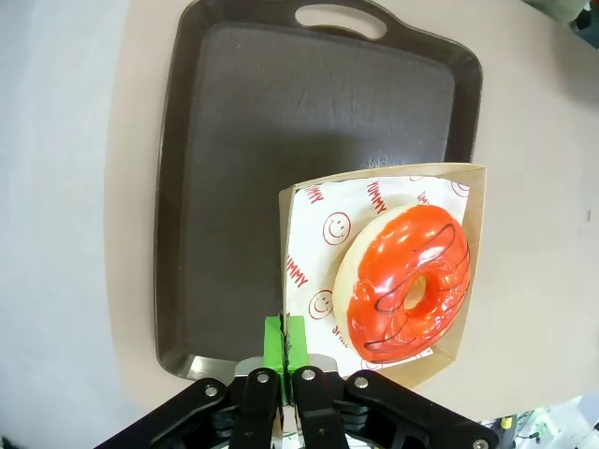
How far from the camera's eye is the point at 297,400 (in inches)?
3.49

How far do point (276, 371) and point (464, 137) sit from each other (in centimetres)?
29.3

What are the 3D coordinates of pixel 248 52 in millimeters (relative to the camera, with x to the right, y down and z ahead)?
(-42, -167, 286)

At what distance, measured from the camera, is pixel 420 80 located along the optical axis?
298 mm

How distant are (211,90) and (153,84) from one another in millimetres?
59

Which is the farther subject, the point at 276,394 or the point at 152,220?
the point at 152,220

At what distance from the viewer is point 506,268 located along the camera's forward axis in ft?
1.198

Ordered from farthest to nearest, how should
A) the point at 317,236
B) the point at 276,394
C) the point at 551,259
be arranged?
the point at 551,259
the point at 317,236
the point at 276,394

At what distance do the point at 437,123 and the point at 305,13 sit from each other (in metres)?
0.169

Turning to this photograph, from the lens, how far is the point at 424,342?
0.565ft

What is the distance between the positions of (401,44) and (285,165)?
0.165 m

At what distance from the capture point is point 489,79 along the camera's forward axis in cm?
30.3

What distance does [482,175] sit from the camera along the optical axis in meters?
0.172

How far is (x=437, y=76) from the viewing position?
297mm

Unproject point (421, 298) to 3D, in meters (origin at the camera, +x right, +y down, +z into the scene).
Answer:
(0.069, 0.037, 0.173)

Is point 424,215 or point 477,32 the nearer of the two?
point 424,215

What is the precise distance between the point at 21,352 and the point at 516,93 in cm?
105.1

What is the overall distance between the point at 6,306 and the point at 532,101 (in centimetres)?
100.1

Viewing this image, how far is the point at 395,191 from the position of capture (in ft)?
0.519

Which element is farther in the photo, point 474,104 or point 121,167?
point 121,167

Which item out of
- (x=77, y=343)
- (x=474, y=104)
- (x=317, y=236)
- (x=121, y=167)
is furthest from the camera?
(x=77, y=343)

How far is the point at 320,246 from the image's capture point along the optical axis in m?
0.155

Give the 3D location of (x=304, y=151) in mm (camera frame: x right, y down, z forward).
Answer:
(11, -75, 313)
